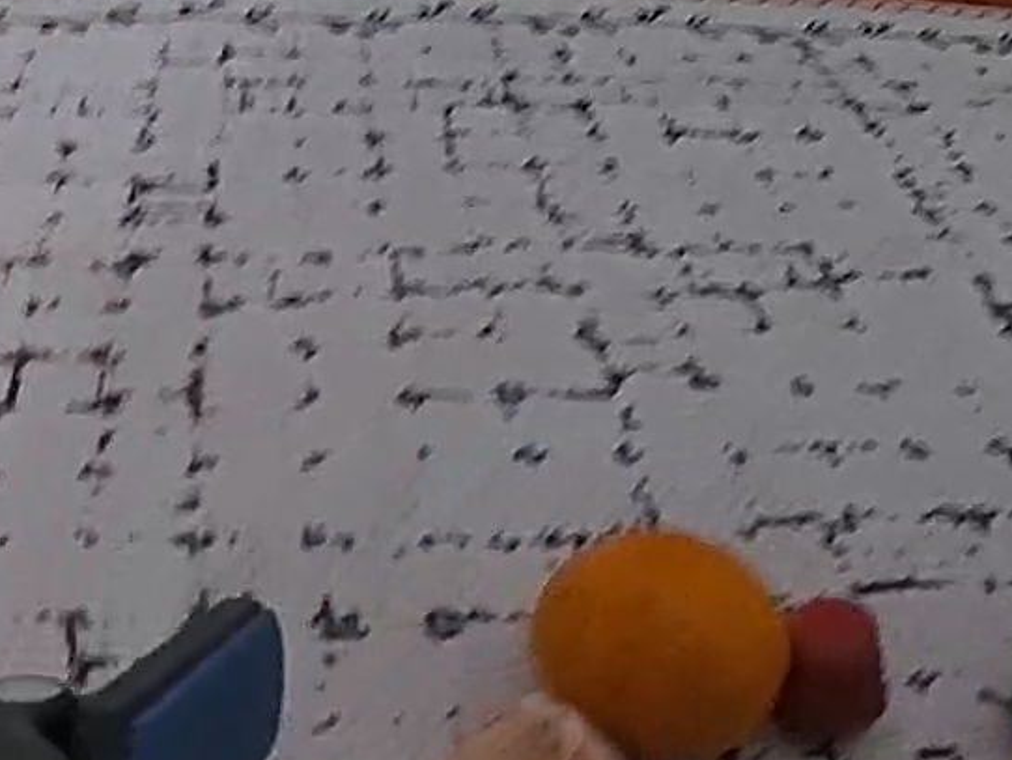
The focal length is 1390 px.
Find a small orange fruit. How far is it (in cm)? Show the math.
Location: (654, 632)
Edges: (565, 564), (765, 720)
Size in the image = sqrt((765 - 565)^2 + (720 - 564)^2) = 254 px
Actual size: about 4.1 cm
Depth = focal length * actual size / size in the image = 1390 * 4.1 / 254 = 22.4 cm
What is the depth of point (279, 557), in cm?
25.1
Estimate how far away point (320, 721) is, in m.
0.226
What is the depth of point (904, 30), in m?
0.517
